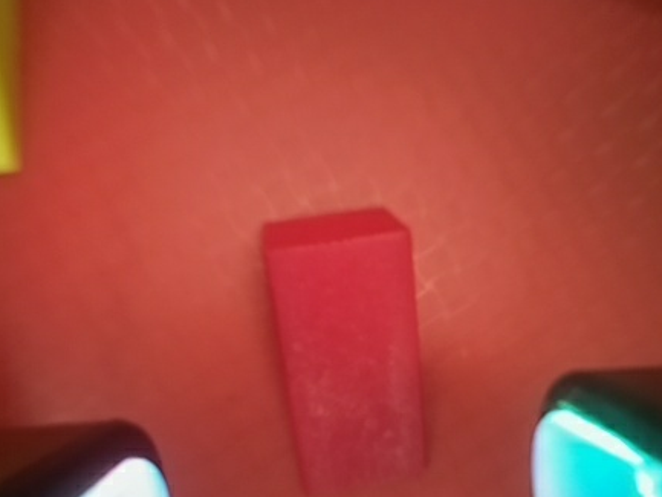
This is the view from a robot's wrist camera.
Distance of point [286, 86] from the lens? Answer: It's about 12.8 cm away.
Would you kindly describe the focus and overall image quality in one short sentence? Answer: The image is rather soft and blurry, with little fine detail.
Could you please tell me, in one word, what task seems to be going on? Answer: Grasping
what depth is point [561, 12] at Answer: It's 13.5 cm away.
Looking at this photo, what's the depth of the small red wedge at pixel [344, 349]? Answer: Depth: 10.9 cm.
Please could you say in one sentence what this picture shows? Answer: A red rectangular block is on a reddish-orange surface between two dark-edged gripper fingertips, with part of something yellow at the upper left edge.
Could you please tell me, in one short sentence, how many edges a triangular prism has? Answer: A triangular prism has nine edges.
